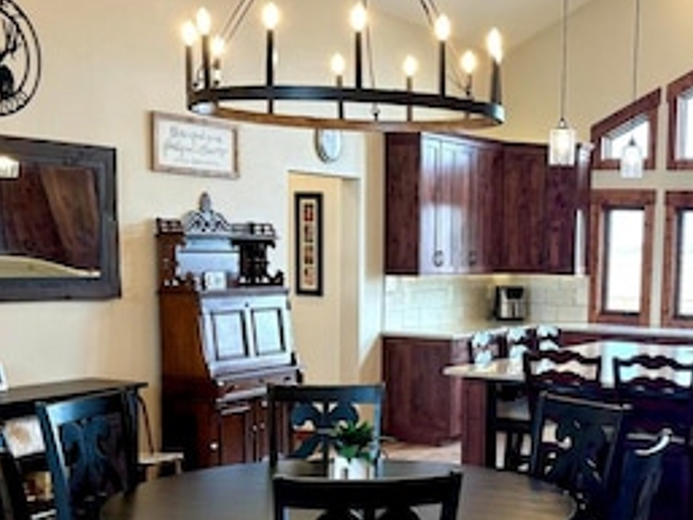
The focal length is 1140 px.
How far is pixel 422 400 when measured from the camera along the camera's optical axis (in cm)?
866

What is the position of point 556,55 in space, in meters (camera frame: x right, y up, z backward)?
(1.82, 1.76, -9.87)

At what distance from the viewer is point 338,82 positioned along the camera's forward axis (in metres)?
3.75

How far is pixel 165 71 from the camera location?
6889 millimetres

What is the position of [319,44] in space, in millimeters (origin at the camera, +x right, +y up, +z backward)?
(-152, 1443, -8023)

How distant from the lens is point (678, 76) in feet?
30.5

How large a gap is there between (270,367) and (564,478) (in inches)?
134

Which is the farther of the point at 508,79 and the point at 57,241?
the point at 508,79

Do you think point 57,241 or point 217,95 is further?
point 57,241

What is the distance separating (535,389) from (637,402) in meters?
0.56

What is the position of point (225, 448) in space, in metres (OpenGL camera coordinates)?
(-0.68, -1.09, -6.69)

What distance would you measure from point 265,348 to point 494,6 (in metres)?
3.73

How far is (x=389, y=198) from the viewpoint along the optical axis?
8840 mm

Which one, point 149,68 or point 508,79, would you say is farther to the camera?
point 508,79

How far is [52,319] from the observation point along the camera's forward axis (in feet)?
20.5

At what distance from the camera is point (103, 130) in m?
6.52

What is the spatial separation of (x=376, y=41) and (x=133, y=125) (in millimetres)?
2451

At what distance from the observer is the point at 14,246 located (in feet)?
20.0

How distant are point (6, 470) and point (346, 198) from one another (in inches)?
224

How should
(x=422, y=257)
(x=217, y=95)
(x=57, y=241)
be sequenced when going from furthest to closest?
(x=422, y=257), (x=57, y=241), (x=217, y=95)

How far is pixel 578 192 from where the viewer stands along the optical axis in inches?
376

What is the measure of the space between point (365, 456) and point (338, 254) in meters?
5.14

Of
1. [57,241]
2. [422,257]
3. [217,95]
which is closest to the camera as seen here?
[217,95]
